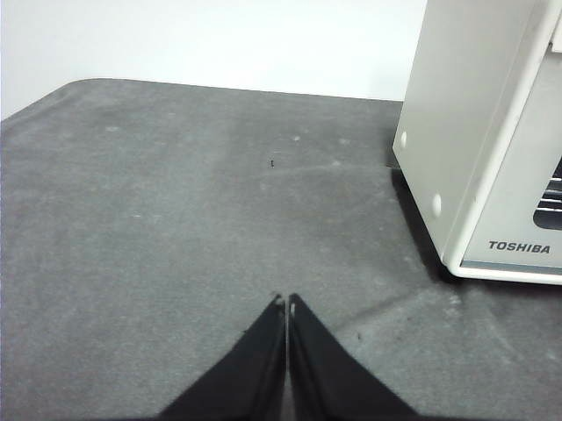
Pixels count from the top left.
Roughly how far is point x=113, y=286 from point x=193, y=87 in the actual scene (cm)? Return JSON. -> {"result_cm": 47.8}
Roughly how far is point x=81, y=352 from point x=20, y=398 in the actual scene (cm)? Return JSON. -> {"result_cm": 3.6}
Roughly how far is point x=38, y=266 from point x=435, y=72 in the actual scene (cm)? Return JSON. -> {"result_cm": 33.9}
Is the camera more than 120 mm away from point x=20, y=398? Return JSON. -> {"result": true}
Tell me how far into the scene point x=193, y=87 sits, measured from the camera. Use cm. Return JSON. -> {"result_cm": 67.9}
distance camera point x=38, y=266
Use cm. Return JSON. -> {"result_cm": 29.4}
